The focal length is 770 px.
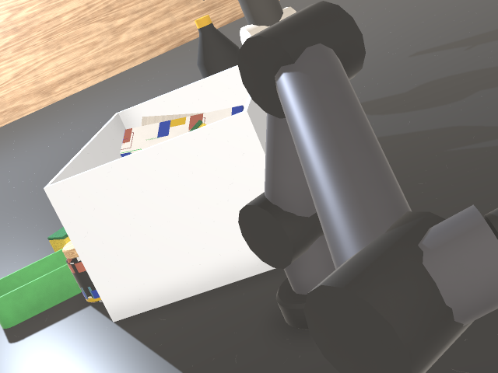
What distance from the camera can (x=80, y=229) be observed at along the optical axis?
106.1 cm

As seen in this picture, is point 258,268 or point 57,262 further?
point 57,262

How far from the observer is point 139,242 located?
1.060 metres

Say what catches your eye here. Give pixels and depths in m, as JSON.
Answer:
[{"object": "bin", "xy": [36, 290], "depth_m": 1.256}]

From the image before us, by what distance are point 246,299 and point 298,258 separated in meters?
0.176

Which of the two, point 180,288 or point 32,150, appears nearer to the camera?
point 180,288

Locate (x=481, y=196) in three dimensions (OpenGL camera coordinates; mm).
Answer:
(304, -13, -1008)

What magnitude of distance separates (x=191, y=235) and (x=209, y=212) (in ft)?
0.144

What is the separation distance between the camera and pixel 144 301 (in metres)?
1.092

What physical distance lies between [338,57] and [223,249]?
42.2 centimetres

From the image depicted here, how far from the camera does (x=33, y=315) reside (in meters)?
1.263

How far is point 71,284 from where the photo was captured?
4.166 feet

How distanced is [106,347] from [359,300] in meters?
0.666

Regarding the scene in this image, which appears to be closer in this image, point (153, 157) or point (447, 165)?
point (153, 157)

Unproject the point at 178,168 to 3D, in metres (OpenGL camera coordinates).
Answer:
(-0.093, 0.024, -1.018)

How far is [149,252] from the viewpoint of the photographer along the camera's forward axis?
106.5cm

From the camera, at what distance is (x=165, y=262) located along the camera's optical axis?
1067 millimetres

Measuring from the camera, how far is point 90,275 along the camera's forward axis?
3.559 feet
